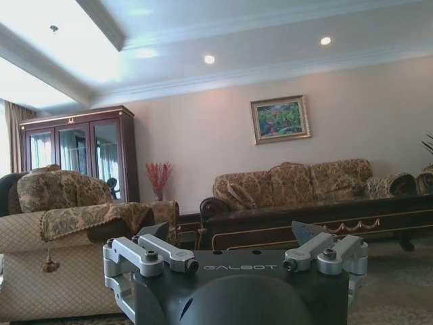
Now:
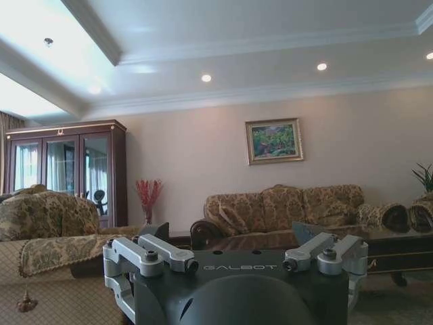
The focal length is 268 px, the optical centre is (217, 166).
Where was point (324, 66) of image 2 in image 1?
[328, 39]
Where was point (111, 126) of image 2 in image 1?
[119, 112]
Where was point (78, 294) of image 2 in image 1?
[96, 259]
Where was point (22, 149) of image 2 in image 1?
[36, 139]
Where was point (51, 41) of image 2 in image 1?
[56, 29]
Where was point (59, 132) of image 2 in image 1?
[69, 120]
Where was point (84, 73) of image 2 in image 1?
[90, 60]
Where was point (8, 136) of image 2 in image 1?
[22, 127]
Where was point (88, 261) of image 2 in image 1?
[102, 225]
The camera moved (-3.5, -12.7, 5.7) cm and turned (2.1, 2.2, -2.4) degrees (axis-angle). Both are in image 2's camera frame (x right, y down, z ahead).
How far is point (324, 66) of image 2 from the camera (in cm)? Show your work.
In image 1: (328, 39)
Lens distortion: small
Corrected for the turn = (328, 39) rotated by (-2.1, -2.2, 2.4) degrees = (319, 57)
Shift in y = 57 - 66 = -9 px, too small to triangulate
Depth ≈ 332.2 cm
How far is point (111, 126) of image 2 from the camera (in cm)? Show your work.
In image 1: (119, 112)
Lens distortion: small
Corrected for the turn = (119, 112) rotated by (-2.1, -2.2, 2.4) degrees = (110, 117)
Shift in y = 117 - 126 = -9 px, too small to triangulate
Depth ≈ 336.8 cm
